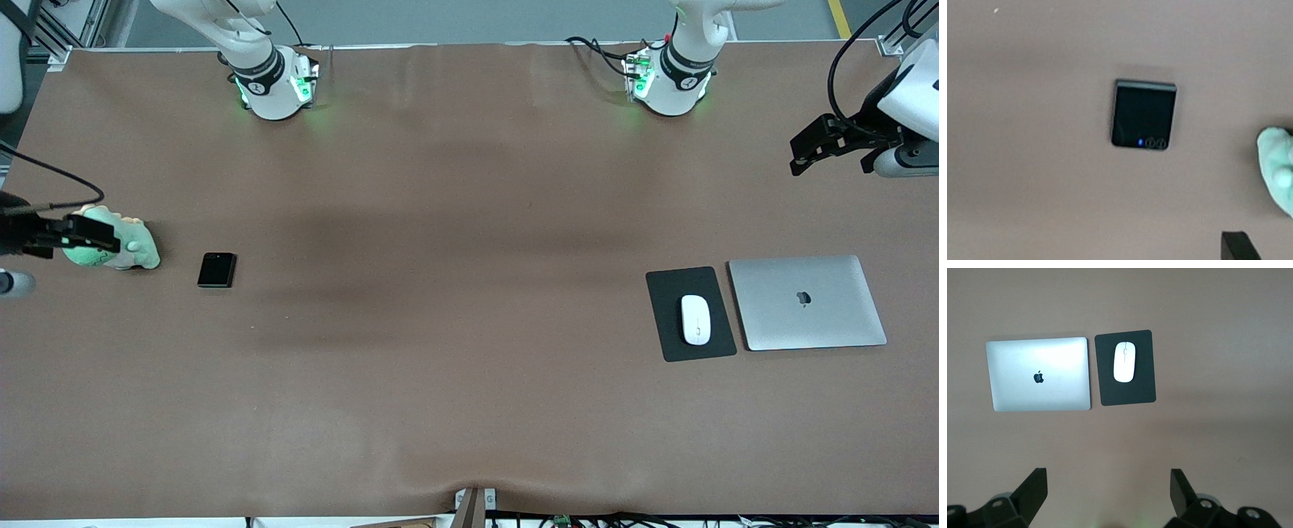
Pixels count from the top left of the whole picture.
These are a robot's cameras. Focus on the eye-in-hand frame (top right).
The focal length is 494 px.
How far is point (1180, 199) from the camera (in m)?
0.634
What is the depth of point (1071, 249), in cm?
65.2
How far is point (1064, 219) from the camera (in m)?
0.640
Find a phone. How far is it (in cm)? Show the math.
Pixel: (1142, 115)
Edge pixels: (1140, 148), (1146, 81)
Span in pixels = sqrt((1146 - 1140)^2 + (148 - 81)^2) = 67 px
Actual span ≈ 8.4 cm
Depth = focal length * actual span / span in pixels = 494 * 8.4 / 67 = 61.9 cm
